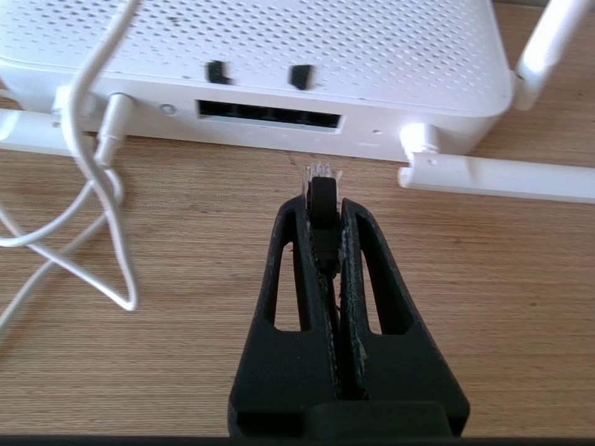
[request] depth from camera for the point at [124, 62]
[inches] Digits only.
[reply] 5.7
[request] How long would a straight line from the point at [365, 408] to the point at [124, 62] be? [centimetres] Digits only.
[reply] 13.9
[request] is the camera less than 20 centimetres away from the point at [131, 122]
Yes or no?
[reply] Yes
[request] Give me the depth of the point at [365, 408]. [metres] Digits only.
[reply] 0.061
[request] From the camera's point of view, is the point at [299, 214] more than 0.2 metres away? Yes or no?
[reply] No
